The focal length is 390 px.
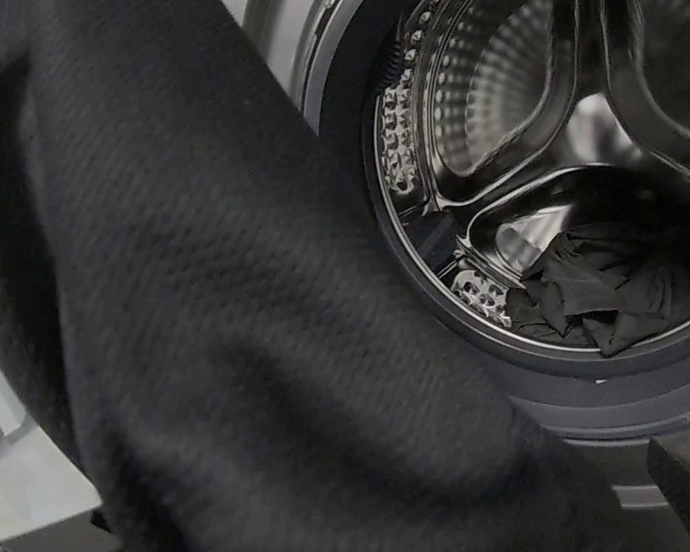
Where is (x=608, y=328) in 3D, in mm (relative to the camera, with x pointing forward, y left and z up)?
(252, -203, -45)

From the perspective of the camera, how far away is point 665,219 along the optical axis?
12.05 inches

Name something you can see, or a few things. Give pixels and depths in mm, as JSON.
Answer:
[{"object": "dark clothes", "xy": [612, 279], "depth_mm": 306}]

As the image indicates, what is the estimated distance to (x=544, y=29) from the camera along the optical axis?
1.209ft

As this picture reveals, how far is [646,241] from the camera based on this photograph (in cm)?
30.3

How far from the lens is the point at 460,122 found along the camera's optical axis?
19.51 inches

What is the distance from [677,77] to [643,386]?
34.9 centimetres

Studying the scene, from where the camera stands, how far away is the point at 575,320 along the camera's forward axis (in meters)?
0.31

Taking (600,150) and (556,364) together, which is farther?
(600,150)

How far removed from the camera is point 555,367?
0.27 metres

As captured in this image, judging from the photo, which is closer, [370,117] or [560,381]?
[560,381]

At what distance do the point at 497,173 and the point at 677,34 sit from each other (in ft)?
0.95

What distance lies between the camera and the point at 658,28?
0.901 feet

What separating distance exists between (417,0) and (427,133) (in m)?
0.32

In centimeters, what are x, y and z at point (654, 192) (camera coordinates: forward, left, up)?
(33.1, -34.3, 9.4)

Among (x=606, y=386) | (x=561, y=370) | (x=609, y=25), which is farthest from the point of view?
(x=609, y=25)

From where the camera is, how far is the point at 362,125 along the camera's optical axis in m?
0.29

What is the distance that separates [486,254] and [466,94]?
23.9cm
